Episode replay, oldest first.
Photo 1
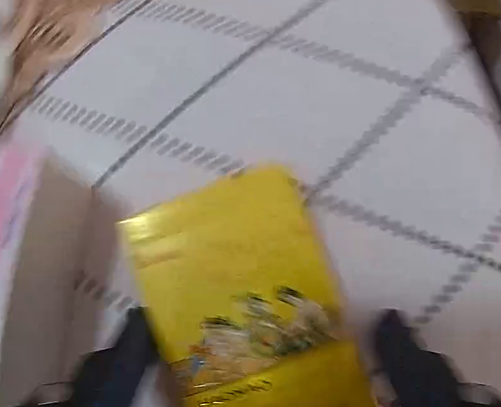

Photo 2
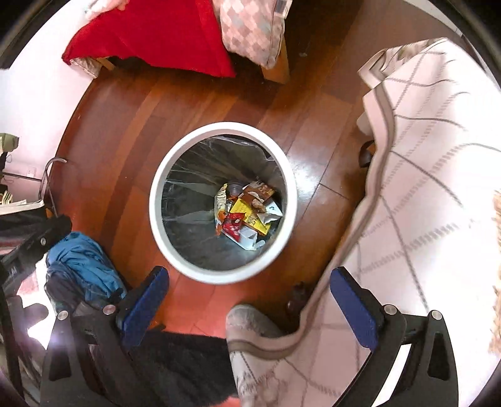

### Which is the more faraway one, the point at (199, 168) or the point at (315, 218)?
point at (315, 218)

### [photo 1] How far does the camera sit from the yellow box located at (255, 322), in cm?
11.0

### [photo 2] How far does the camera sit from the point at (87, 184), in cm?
77.2

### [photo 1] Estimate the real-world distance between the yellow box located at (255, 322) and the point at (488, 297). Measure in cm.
8.4

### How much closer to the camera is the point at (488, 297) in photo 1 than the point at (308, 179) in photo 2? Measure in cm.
39.6

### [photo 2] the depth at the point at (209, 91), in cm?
61.7

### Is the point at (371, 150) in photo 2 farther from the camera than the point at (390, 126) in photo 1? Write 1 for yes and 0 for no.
1

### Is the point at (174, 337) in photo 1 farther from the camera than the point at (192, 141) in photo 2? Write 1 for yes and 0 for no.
0

